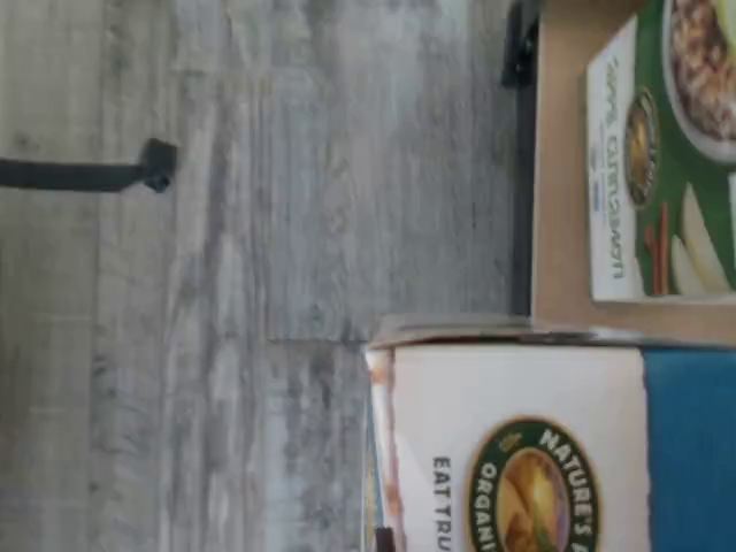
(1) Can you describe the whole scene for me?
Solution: The camera looks down at a grey wood-look floor, with a white and blue box bearing a round organic brand logo close up at the lower right. Behind it, a green and white box showing a bowl of food, apple slices and cinnamon sticks rests on a tan surface. A dark strap-like or leg-like object reaches in from the left edge.
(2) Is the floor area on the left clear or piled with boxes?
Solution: Clear of boxes
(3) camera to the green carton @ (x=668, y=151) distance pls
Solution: 269 mm
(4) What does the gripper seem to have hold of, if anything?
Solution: A white and blue Nature's Path box
